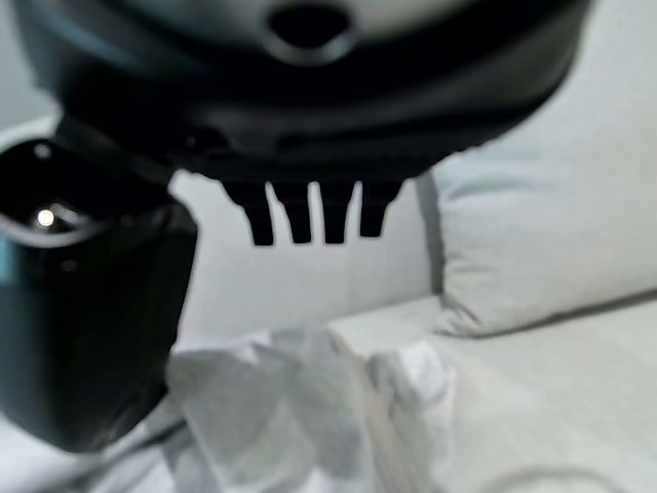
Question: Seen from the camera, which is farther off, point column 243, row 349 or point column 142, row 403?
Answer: Point column 243, row 349.

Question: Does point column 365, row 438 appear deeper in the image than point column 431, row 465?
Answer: Nope.

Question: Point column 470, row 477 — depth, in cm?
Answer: 18.8 centimeters.

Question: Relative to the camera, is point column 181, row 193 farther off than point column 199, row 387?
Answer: Yep.

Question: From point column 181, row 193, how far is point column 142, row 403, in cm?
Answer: 35.5 centimeters.

